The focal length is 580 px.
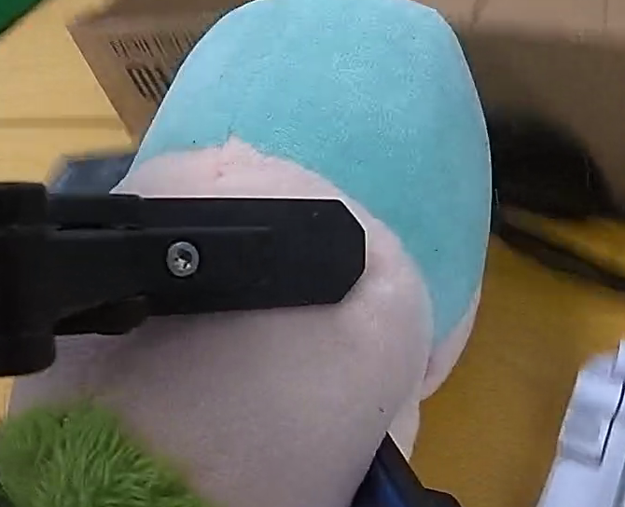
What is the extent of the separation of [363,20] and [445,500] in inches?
3.97

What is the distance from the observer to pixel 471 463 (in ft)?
0.579

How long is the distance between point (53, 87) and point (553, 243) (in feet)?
1.447

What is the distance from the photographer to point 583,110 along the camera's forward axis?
0.206 meters

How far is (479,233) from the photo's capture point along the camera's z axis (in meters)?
0.130

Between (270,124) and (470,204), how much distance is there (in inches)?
1.92

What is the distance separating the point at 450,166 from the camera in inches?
4.77

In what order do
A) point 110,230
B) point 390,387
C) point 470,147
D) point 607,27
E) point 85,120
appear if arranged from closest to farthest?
point 110,230, point 390,387, point 470,147, point 607,27, point 85,120

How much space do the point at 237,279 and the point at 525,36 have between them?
0.167 m

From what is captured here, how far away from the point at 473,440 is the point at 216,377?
125 mm

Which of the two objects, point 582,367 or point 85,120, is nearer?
point 582,367

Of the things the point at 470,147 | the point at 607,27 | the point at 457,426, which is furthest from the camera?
the point at 607,27

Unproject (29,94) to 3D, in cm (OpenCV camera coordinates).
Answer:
(-26.2, -15.7, 48.1)

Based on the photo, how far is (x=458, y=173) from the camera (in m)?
0.123

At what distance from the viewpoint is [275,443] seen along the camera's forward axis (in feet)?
0.293

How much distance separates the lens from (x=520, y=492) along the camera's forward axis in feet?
0.542

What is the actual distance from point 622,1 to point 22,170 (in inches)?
17.79

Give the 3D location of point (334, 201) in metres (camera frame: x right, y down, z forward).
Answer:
(0.004, -0.008, 0.094)

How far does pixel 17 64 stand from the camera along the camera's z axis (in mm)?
555

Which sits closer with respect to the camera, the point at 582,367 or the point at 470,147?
the point at 470,147

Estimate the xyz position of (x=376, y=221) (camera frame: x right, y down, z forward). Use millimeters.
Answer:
(12, -6, 108)

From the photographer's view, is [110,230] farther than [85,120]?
No

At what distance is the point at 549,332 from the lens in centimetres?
20.1
